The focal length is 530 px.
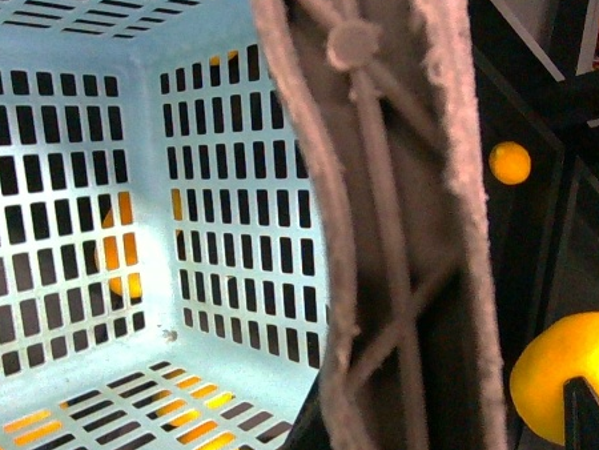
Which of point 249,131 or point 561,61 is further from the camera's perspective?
point 561,61

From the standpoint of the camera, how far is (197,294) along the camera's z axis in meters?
0.331

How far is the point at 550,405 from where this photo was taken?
0.258m

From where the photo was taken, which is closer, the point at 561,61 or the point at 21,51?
the point at 21,51

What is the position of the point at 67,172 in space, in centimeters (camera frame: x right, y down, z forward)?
(-12.8, -2.9, 29.8)

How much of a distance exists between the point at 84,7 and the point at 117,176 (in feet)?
0.327

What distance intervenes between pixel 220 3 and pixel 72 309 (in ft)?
0.622

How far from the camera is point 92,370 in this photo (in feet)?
1.025

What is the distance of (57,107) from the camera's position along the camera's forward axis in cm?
31.6

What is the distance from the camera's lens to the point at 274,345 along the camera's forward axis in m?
0.301

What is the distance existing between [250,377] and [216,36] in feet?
0.617

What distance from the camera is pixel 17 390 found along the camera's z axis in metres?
0.288

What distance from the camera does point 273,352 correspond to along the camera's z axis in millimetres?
302

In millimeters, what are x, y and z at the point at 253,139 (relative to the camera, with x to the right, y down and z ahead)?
(-24, -44, 278)

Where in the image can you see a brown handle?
[381,184]

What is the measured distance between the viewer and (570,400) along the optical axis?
23.7 centimetres

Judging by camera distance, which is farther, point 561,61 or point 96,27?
point 561,61

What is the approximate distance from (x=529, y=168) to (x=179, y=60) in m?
0.732
